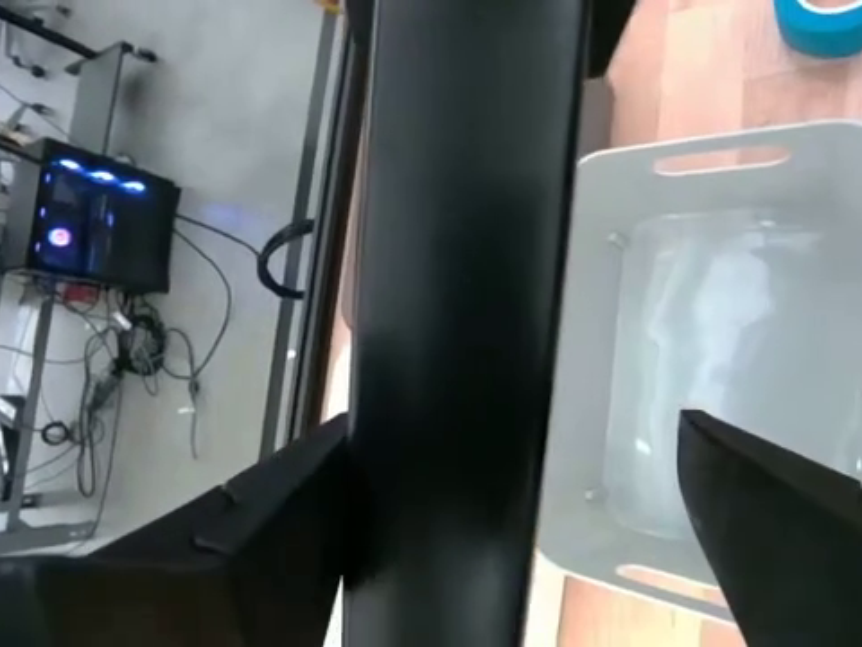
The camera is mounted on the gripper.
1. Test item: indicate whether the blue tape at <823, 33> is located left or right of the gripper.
right
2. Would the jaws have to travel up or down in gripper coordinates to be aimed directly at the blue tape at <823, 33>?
up
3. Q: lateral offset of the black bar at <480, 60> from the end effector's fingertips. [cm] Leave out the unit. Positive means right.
-0.8
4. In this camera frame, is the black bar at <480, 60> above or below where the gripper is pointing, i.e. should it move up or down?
up
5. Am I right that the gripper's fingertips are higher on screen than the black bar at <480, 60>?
no
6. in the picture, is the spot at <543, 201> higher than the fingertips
yes
